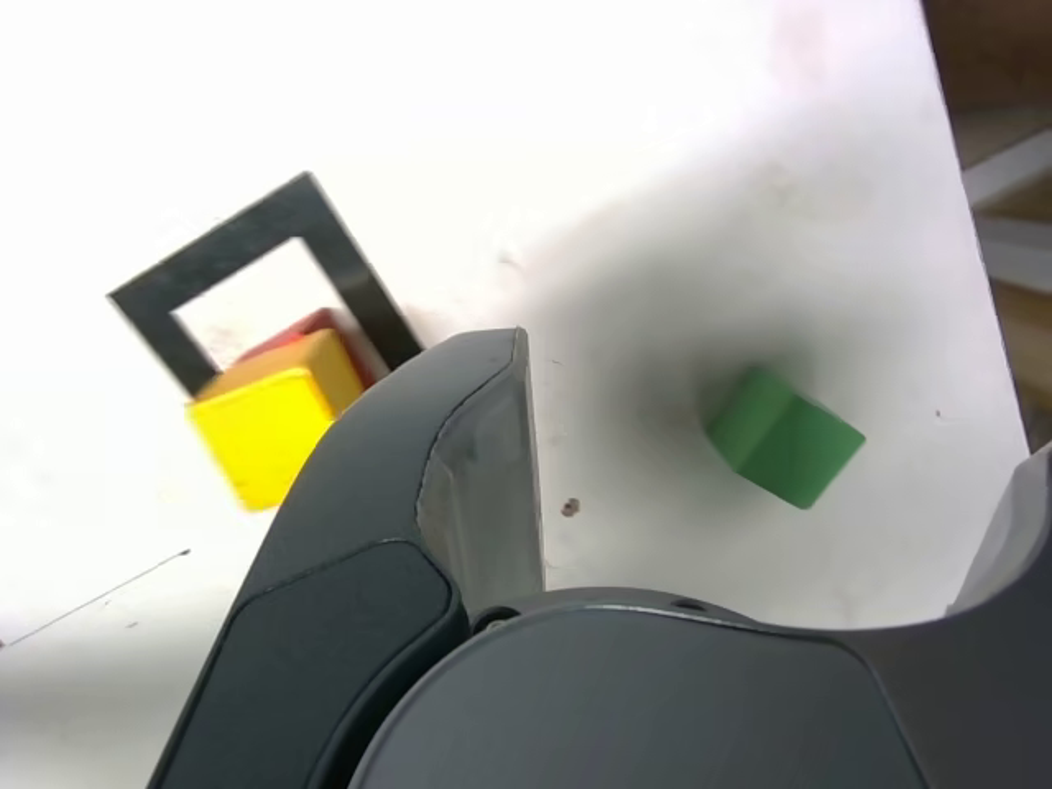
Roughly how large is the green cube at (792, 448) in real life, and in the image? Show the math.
Physical size ≈ 5.3 cm
Edge pixels: (726, 404), (834, 476)
Apparent size = √((834 − 726)² + (476 − 404)²) = 130 px
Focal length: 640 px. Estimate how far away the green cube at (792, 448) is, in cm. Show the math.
Depth = focal length × physical size / apparent size = 640 × 5.3 / 130 = 26.1 cm
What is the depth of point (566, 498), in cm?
30.4
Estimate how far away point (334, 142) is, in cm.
24.0
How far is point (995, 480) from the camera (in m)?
0.319
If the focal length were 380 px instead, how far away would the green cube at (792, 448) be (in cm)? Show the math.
Depth = focal length × physical size / apparent size = 380 × 5.3 / 130 = 15.5 cm
